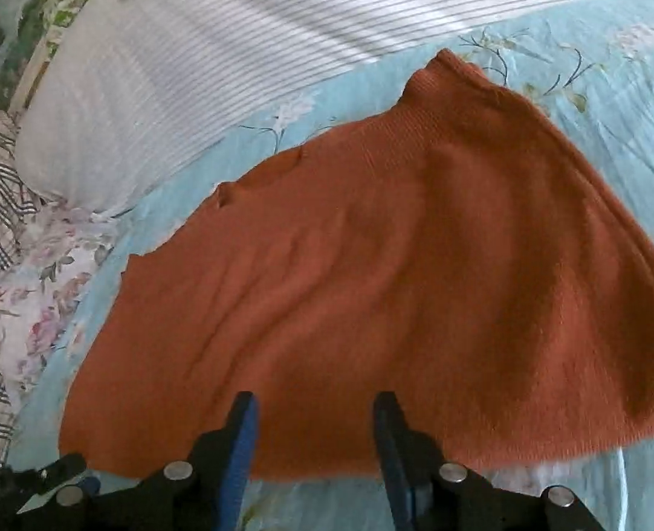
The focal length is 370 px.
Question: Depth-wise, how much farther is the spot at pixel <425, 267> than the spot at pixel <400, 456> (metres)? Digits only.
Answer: 0.101

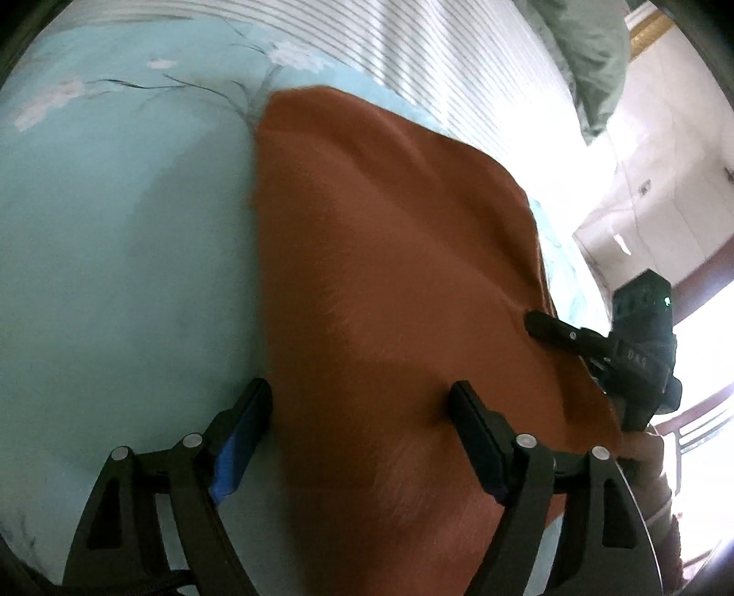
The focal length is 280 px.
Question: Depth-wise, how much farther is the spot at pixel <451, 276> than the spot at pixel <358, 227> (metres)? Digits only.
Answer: 0.025

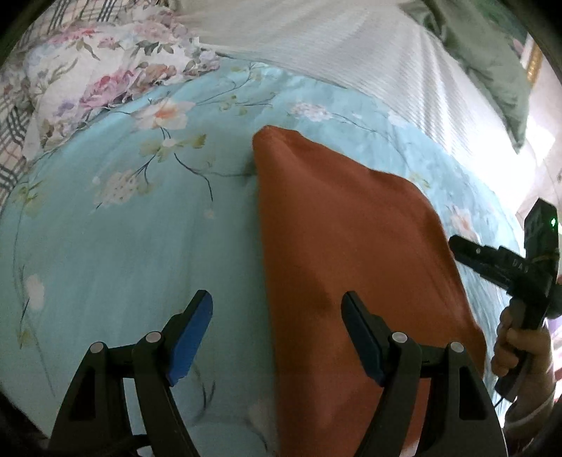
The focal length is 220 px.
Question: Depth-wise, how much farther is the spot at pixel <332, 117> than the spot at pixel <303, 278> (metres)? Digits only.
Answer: 0.204

